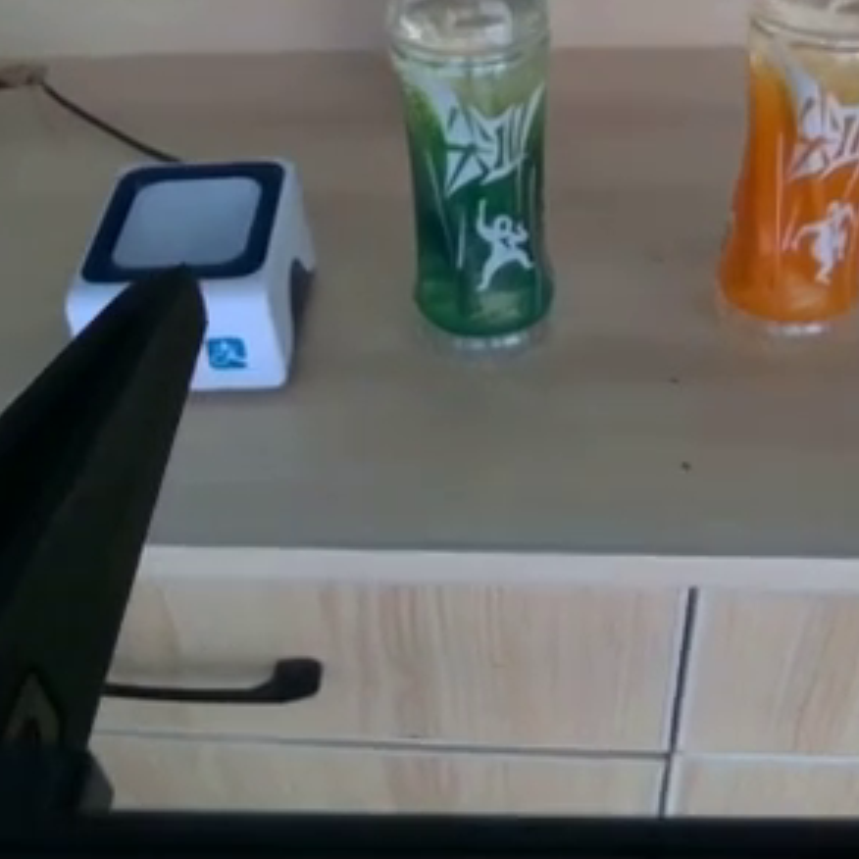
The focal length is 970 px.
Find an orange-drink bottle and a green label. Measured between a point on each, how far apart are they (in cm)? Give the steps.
Orange-drink bottle: pixel (839, 7), depth ≈ 35.3 cm
Green label: pixel (472, 98), depth ≈ 36.3 cm
Gap across the image ≈ 13.9 cm
Depth gap = 36.3 − 35.3 = 1.0 cm
Distance = √(gap across the image² + depth gap²) = √(13.9² + 1.0²) = 13.9 cm
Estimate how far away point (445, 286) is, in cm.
43.3
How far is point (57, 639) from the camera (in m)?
0.079
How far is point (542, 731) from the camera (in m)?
0.452
